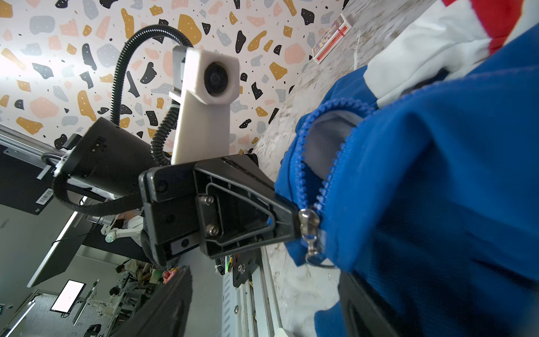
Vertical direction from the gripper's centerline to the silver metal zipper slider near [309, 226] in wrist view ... up
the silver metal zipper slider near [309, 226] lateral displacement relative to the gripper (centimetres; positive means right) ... 2.1
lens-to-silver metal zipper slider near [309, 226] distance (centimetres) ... 8.6
